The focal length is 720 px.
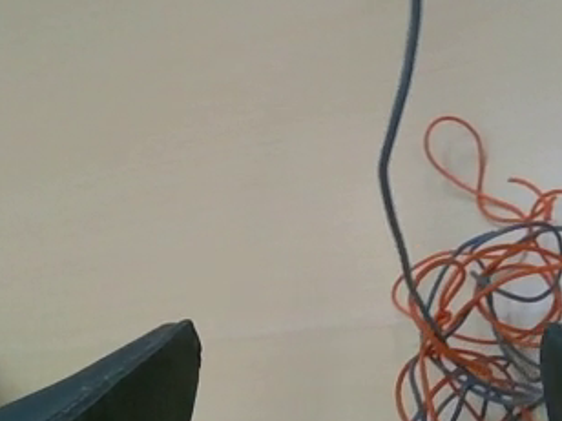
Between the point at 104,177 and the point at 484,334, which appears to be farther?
the point at 104,177

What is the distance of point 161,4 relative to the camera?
53.1 cm

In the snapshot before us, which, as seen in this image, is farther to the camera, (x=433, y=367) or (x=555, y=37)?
(x=555, y=37)

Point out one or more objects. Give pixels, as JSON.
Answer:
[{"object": "cables", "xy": [491, 339]}]

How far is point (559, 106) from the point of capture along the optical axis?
31.9cm

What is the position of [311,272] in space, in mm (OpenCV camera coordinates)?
(15, 30, 346)

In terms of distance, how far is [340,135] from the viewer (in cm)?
38.0

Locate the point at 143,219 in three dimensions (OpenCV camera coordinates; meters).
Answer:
(-0.077, 0.006, 0.427)

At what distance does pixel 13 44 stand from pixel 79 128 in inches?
5.94

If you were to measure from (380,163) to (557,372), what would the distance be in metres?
0.234

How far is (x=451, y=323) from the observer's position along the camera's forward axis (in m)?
0.288

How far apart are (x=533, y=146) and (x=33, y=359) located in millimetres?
293

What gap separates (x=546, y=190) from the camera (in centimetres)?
30.1

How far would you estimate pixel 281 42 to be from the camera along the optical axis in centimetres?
44.2

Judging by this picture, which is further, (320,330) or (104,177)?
(104,177)

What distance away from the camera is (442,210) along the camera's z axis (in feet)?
1.063

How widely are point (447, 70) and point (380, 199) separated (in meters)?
0.079

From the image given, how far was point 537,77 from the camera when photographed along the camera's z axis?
0.334 m
